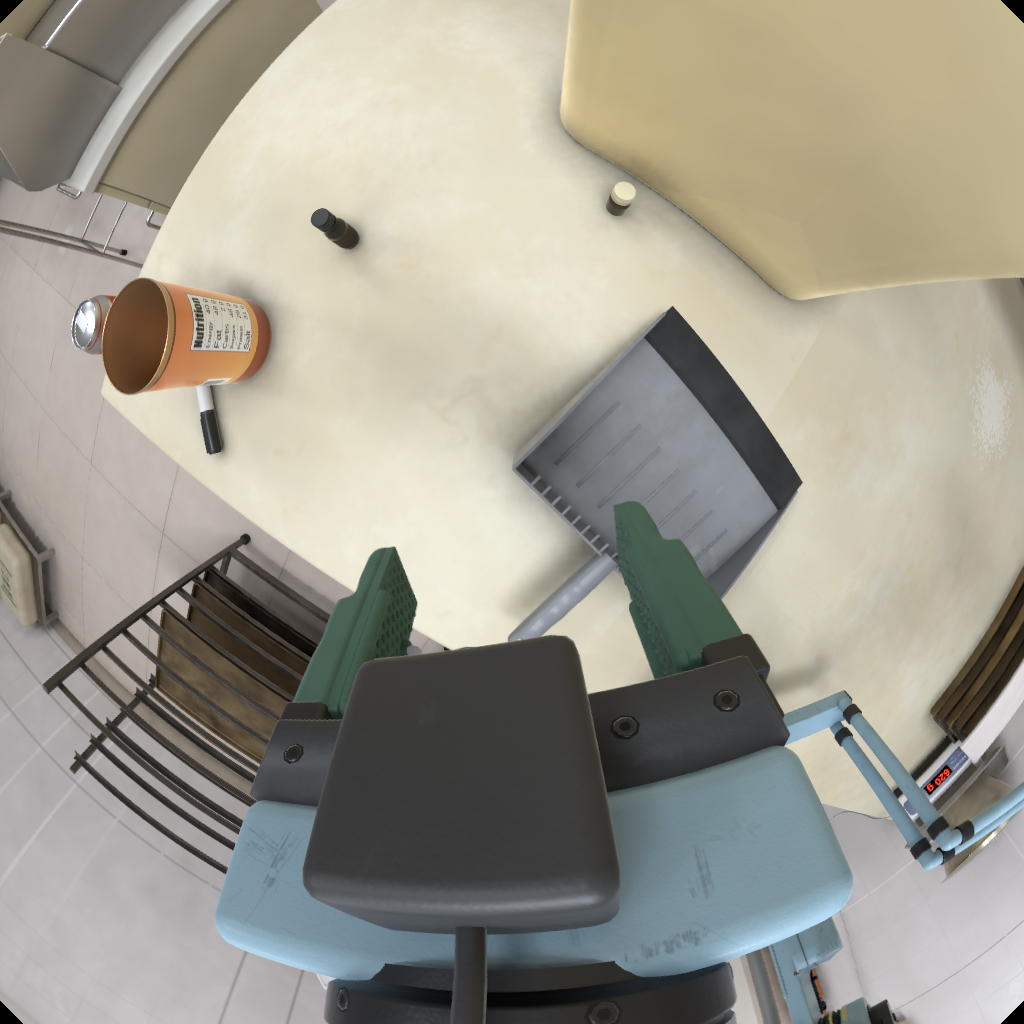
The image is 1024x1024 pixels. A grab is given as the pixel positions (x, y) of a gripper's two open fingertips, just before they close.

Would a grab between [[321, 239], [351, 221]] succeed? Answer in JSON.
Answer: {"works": true}

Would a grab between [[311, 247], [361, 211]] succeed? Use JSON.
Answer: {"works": true}

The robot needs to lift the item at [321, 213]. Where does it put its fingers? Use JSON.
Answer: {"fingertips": [[321, 247], [351, 211]]}

